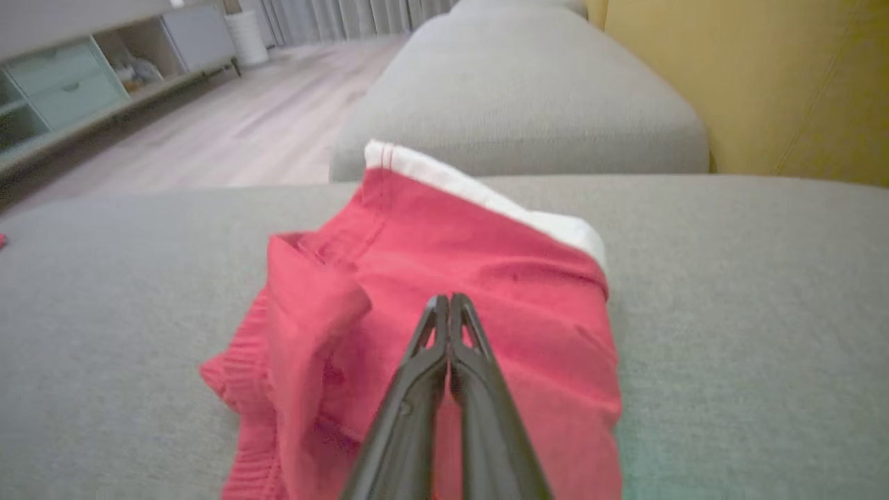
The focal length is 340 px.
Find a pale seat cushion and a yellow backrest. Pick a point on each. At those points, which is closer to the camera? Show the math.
Pale seat cushion: at (510, 92), depth ≈ 51.1 cm
Yellow backrest: at (776, 63), depth ≈ 36.8 cm
Comparison: 36.8 < 51.1
Closer to the camera: yellow backrest
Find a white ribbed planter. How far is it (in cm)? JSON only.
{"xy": [242, 21], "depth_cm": 255.1}
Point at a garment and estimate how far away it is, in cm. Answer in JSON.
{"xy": [418, 242], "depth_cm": 17.5}
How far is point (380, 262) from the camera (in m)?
0.164
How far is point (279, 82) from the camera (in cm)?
228.0
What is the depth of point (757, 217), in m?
0.237
